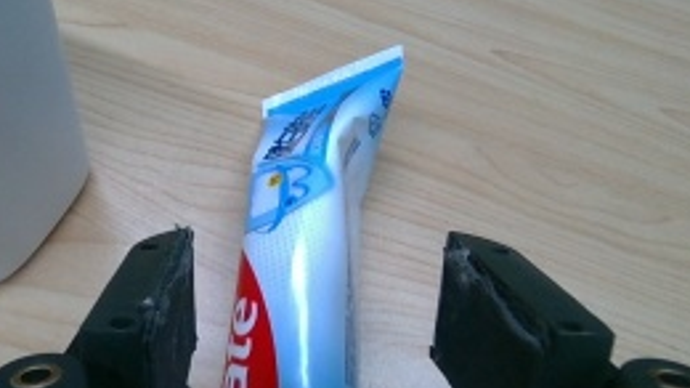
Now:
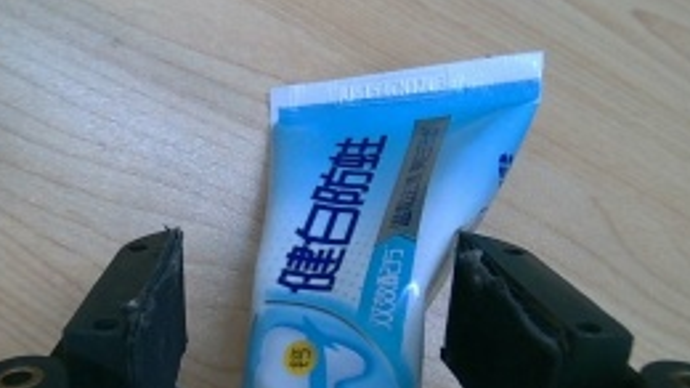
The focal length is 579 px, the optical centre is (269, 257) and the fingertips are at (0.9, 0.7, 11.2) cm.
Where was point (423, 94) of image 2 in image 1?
[343, 80]
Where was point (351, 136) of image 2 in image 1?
[306, 110]
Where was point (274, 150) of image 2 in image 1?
[263, 131]
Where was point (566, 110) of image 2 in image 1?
[453, 103]
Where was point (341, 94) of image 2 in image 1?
[300, 92]
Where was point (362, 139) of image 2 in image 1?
[311, 109]
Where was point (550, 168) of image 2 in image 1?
[444, 134]
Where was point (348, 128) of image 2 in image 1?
[304, 107]
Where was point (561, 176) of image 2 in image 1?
[452, 137]
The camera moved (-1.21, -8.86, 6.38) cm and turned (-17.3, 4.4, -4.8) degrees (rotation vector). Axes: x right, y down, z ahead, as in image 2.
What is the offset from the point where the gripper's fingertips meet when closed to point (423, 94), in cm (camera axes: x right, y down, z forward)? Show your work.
Same point in image 1: (343, 80)
Lens distortion: small
With the camera's turn undone = (343, 80) rotated by (17.3, -4.4, 4.8) degrees = (330, -129)
Parallax in y = -129 - 94 = -223 px
Pixels from centre = -129 - 257 = -386 px
Depth = (focal length × move down - pixels from centre × move ahead) / parallax = (579 × (-8.86) - (-386) × 6.38) / (-223) = (-5129.94 - (-2462.68)) / (-223) = -2667.26 / (-223) = 12.0 cm
Right of the camera = (x - centre x) × depth / focal length = (423 - 269) × 12.0 / 579 = 3.2 cm
Down from the camera = (y - centre y) × depth / focal length = (94 - 257) × 12.0 / 579 = -3.4 cm
Offset = (right, down, depth) - fingertips = (3.2, -3.4, 12.0) - (0.9, 0.7, 11.2) = (2.3, -4.1, 0.8) cm
Would the fingertips close on that exact spot? no
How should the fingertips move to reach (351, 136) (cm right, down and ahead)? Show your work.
Same point in image 1: (306, 110)
Lens distortion: small
With the camera's turn undone = (306, 110) rotated by (17.3, -4.4, 4.8) degrees = (285, -95)
Parallax in y = -95 - 136 = -231 px
Pixels from centre = -95 - 257 = -352 px
Depth = (focal length × move down - pixels from centre × move ahead) / parallax = (579 × (-8.86) - (-352) × 6.38) / (-231) = (-5129.94 - (-2245.76)) / (-231) = -2884.18 / (-231) = 12.5 cm
Right of the camera = (x - centre x) × depth / focal length = (351 - 269) × 12.5 / 579 = 1.8 cm
Down from the camera = (y - centre y) × depth / focal length = (136 - 257) × 12.5 / 579 = -2.6 cm
Offset = (right, down, depth) - fingertips = (1.8, -2.6, 12.5) - (0.9, 0.7, 11.2) = (0.9, -3.3, 1.3) cm
Would the fingertips close on that exact spot? no
